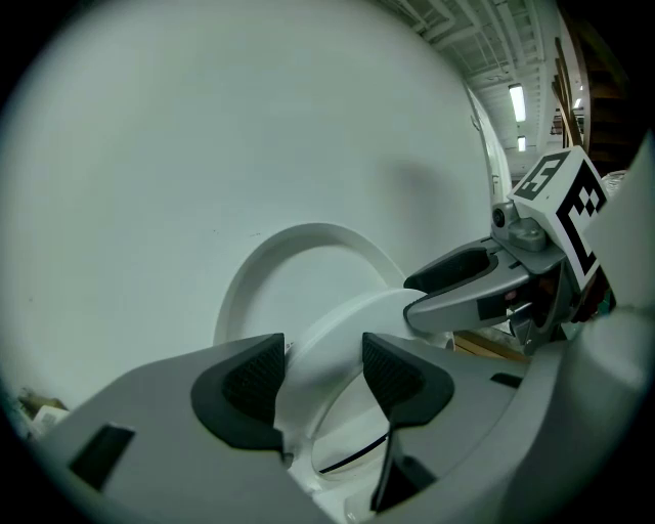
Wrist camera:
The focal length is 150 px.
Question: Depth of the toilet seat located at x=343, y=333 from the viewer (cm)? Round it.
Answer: Looks like 10 cm.

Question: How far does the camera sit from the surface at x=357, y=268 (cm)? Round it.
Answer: The camera is 30 cm from the surface at x=357, y=268.

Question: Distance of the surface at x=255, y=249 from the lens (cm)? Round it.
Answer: Approximately 19 cm.

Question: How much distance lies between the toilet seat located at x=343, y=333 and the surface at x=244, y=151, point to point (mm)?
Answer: Around 316 mm, point to point.

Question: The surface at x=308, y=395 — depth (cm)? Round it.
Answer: Looks like 9 cm.

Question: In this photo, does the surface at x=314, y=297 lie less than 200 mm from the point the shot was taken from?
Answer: nope

